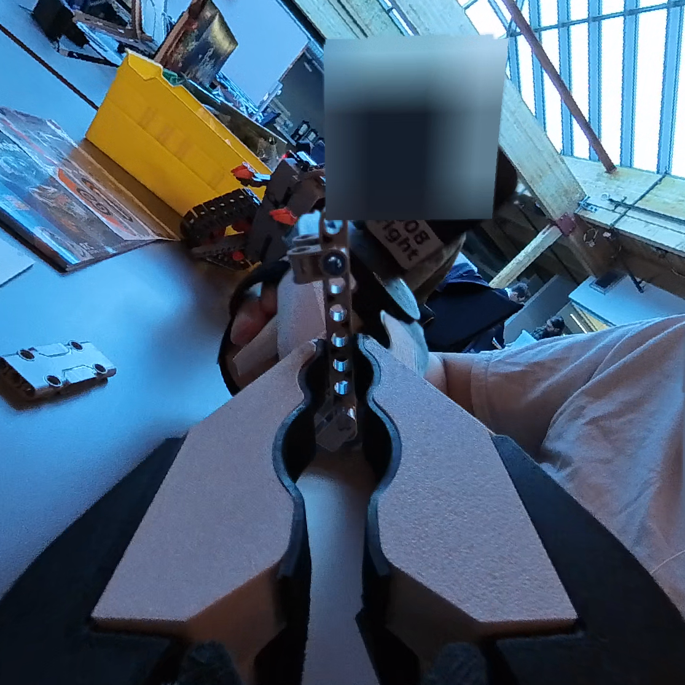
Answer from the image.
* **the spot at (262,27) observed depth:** 3654 millimeters
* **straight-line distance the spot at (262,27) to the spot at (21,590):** 4231 millimeters
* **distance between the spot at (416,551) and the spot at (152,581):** 38 millimeters
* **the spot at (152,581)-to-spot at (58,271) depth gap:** 241 millimeters
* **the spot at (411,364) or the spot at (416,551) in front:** The spot at (416,551)
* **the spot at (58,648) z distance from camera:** 58 millimeters
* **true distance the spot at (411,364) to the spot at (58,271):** 226 millimeters
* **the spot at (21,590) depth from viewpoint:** 66 millimeters
